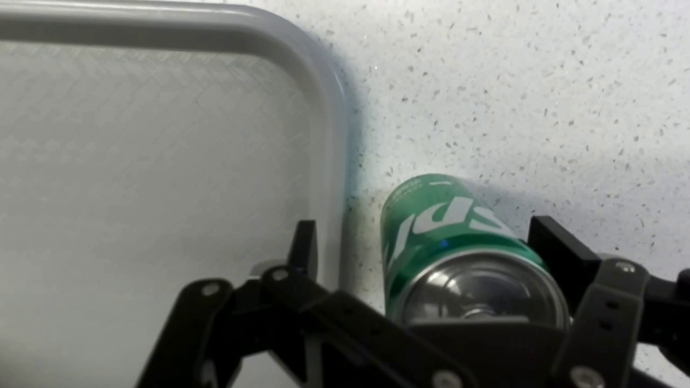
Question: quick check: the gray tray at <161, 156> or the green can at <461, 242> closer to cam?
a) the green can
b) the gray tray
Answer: a

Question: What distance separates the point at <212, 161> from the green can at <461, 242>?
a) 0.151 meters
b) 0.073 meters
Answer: a

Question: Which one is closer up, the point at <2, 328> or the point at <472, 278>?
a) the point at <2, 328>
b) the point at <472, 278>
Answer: b

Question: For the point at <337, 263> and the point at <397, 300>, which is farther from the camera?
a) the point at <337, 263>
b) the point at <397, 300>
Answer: a

